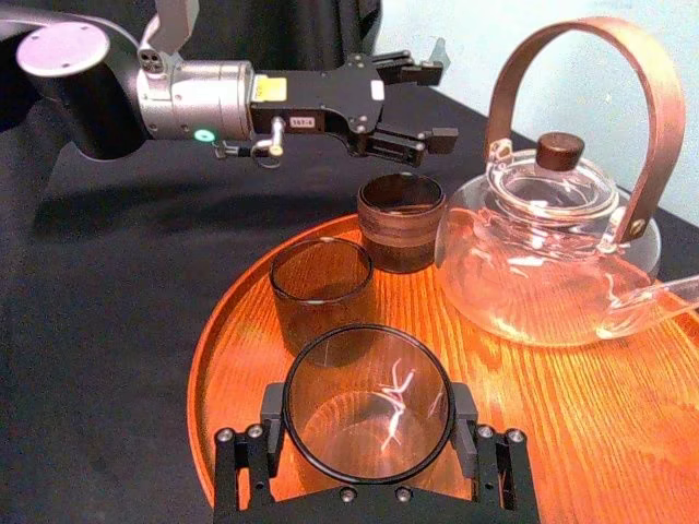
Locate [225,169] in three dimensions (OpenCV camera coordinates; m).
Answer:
(-0.161, -0.127, 0.548)

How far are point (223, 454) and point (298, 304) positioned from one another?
4.71 inches

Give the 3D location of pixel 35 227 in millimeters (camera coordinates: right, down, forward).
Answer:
(-347, -45, 467)

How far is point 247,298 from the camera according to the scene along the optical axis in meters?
0.346

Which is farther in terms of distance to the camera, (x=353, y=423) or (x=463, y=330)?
(x=463, y=330)

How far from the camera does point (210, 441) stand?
0.246 meters

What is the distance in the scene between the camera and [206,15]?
0.816 m

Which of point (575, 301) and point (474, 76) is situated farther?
point (474, 76)

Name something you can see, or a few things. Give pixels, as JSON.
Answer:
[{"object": "glass", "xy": [366, 431]}]

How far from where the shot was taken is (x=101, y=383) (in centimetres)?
29.2

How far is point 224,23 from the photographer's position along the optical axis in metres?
0.836

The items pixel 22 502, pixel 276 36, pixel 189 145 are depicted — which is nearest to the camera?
pixel 22 502

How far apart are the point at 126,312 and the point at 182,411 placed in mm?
121

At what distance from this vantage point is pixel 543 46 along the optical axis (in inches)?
10.15

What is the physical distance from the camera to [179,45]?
28.3 centimetres

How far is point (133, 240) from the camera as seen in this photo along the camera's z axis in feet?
1.416

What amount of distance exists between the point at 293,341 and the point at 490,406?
0.131 meters

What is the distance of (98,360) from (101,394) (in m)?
0.033
